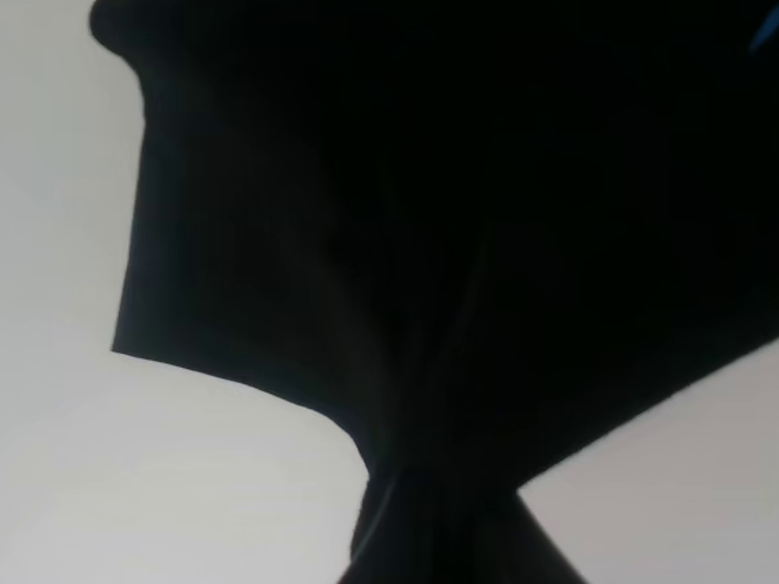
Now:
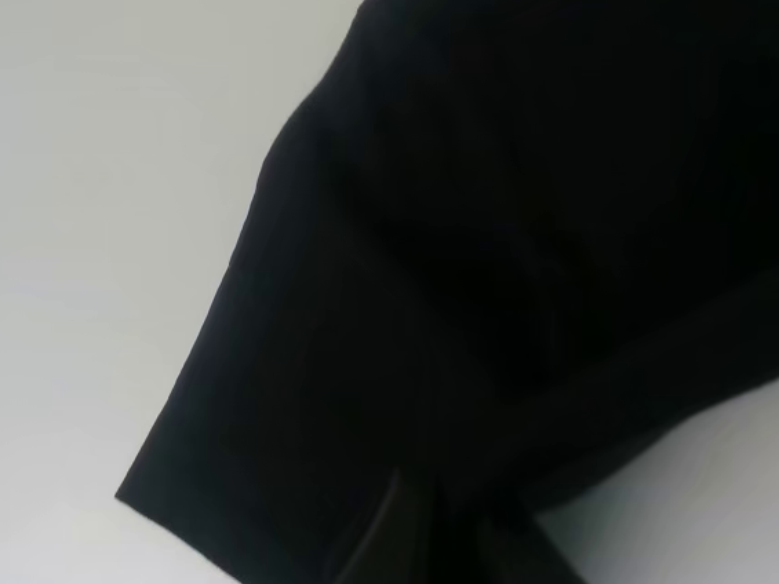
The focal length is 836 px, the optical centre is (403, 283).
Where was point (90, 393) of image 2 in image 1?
[22, 319]
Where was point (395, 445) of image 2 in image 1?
[283, 286]
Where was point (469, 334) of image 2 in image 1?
[314, 173]
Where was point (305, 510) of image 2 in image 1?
[229, 361]
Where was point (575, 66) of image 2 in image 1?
out of view
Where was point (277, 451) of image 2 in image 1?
[192, 320]
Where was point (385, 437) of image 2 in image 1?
[274, 281]
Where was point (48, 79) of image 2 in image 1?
out of view
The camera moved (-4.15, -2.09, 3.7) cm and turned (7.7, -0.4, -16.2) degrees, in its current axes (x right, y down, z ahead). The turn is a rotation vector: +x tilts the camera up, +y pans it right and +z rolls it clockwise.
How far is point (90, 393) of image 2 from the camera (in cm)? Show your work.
In image 1: (22, 319)
Lens distortion: small
Without the rotation = (22, 319) rotated by (-7.7, 0.4, 16.2) degrees = (16, 323)
Parallax in x = 16 - 90 = -74 px
Pixels from centre = 16 - 403 = -387 px
Depth = (focal length × move right - pixels from centre × move ahead) / parallax = (836 × (-4.15) - (-387) × 3.7) / (-74) = (-3469.4 - (-1431.9)) / (-74) = -2037.5 / (-74) = 27.5 cm
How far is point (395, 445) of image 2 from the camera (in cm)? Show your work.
In image 1: (283, 286)
Lens distortion: small
Without the rotation = (283, 286) rotated by (-7.7, 0.4, 16.2) degrees = (276, 364)
Parallax in x = 276 - 395 = -119 px
Pixels from centre = 276 - 403 = -127 px
Depth = (focal length × move right - pixels from centre × move ahead) / parallax = (836 × (-4.15) - (-127) × 3.7) / (-119) = (-3469.4 - (-469.9)) / (-119) = -2999.5 / (-119) = 25.2 cm
